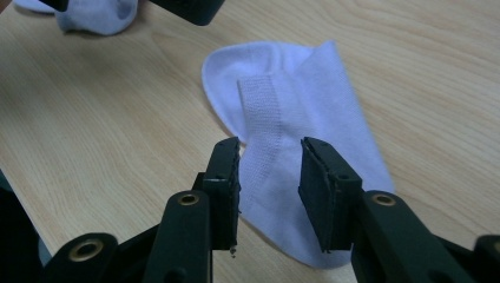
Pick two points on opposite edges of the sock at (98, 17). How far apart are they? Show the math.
Physical span ~ 5.9 cm
Opposite edges: (57, 17), (133, 17)
Apparent span = 133 - 57 = 76 px
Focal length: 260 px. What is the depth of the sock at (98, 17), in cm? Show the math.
Distance = focal length * physical span / apparent span = 260 * 5.9 / 76 = 20.2 cm
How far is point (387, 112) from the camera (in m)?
0.15
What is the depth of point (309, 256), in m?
0.12
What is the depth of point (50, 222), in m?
0.13
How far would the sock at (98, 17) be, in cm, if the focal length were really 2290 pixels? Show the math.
Distance = focal length * physical span / apparent span = 2290 * 5.9 / 76 = 177.8 cm
